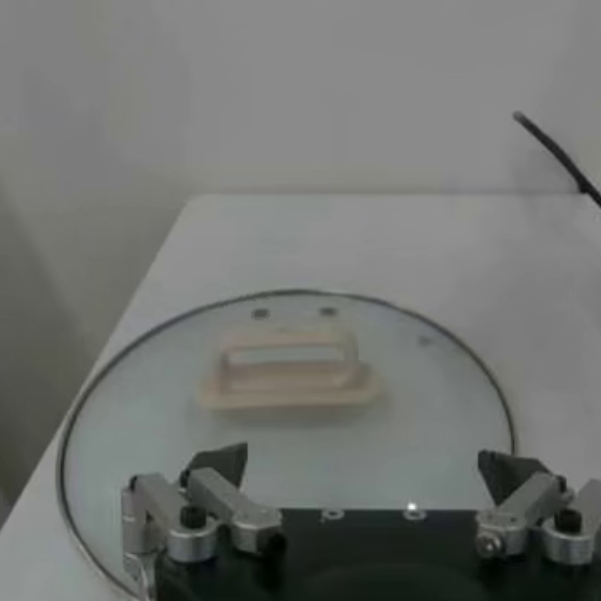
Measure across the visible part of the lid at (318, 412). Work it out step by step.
True size: about 28.4 cm
Edges: (57, 479), (485, 370)
Size in the image = sqrt((485 - 57)^2 + (479 - 370)^2) = 442 px
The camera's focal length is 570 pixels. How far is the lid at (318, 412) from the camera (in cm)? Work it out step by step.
Depth = focal length * true size / size in the image = 570 * 28.4 / 442 = 36.6 cm
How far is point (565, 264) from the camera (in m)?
0.527
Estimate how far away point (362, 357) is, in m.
0.413
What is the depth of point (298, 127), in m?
0.607
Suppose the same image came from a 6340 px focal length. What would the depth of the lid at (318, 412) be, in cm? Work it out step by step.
Depth = focal length * true size / size in the image = 6340 * 28.4 / 442 = 407.4 cm
